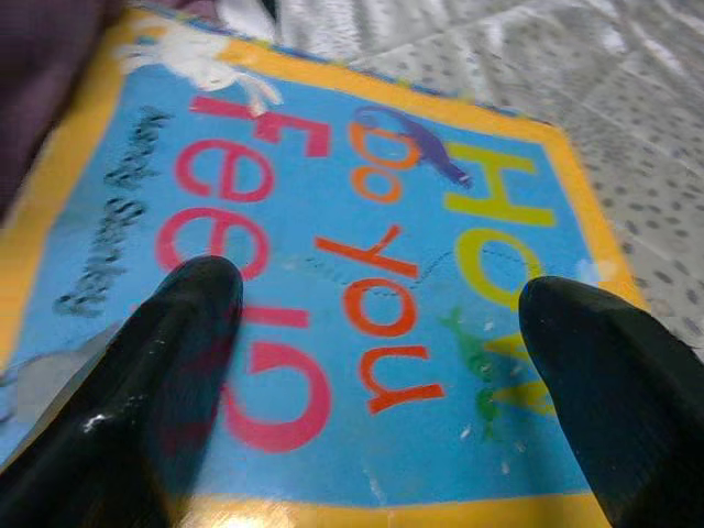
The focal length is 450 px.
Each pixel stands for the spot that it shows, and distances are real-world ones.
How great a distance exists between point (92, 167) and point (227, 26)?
0.090 m

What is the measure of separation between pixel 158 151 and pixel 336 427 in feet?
0.264

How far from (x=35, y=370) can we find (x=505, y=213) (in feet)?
0.442

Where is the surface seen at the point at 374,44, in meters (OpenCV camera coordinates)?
(0.010, -0.113, 0.228)

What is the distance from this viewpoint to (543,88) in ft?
0.842

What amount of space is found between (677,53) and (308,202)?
401mm

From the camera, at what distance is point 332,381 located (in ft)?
0.316

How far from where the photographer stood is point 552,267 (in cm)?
14.5

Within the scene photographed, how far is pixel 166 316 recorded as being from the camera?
75 millimetres

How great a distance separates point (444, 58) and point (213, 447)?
0.749 ft

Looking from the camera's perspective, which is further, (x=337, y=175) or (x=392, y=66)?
(x=392, y=66)

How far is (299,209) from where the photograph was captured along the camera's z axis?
0.395 feet

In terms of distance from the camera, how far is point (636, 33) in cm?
37.1

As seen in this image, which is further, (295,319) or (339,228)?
(339,228)

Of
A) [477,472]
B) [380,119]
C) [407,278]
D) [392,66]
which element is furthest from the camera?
[392,66]

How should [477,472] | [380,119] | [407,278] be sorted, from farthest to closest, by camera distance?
[380,119] → [407,278] → [477,472]

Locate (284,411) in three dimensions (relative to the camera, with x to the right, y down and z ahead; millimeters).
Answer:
(-14, 30, 90)

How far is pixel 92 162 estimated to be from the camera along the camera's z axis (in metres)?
0.105

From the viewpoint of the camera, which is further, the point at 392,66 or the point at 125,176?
the point at 392,66

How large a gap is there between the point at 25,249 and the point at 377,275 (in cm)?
7.7

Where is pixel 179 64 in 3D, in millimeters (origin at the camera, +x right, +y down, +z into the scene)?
(-53, -61, 136)

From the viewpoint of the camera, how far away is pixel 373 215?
12.9cm

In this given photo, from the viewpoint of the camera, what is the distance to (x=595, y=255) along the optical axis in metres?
0.158
